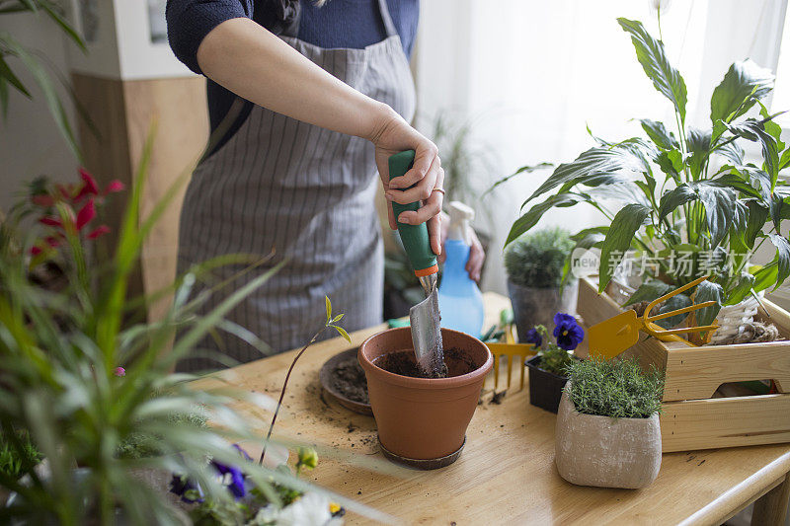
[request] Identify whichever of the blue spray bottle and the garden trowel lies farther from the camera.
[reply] the blue spray bottle
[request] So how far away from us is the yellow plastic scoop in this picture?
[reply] 1099 mm
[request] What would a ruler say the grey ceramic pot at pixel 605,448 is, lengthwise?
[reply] 121 mm
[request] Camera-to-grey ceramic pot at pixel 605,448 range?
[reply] 1012 mm
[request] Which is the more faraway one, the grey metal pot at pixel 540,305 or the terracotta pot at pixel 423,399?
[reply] the grey metal pot
